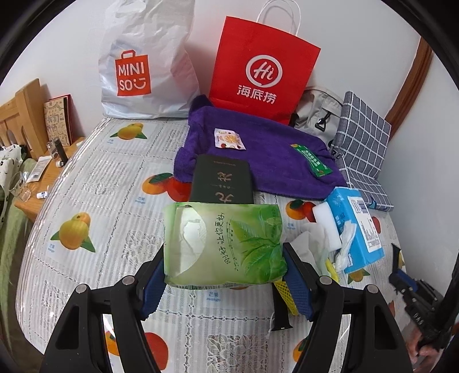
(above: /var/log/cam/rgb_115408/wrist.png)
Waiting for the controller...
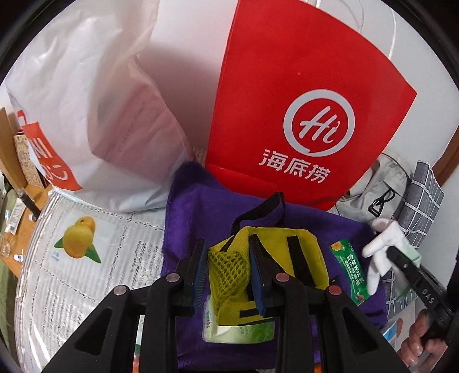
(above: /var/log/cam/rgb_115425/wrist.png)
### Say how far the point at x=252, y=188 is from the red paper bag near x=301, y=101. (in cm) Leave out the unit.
13.8

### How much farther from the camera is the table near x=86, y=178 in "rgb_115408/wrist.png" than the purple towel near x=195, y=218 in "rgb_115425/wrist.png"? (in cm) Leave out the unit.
3.6

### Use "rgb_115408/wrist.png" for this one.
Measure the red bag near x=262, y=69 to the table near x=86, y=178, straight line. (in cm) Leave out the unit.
42.7

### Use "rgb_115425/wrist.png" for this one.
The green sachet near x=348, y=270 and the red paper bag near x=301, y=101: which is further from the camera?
green sachet

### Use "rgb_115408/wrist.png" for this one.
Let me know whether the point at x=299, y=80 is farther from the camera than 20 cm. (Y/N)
Y

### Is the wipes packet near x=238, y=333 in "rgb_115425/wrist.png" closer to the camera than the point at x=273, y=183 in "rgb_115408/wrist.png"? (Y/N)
Y

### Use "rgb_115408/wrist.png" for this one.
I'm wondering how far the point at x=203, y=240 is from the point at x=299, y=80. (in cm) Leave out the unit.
43.0

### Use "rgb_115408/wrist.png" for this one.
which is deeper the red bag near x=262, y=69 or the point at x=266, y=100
point at x=266, y=100

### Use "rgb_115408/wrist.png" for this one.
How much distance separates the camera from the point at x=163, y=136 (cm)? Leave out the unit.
33.8

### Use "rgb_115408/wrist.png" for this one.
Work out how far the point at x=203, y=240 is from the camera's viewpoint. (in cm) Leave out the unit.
9.5

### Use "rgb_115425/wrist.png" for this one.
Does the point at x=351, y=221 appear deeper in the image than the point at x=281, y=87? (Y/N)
Y

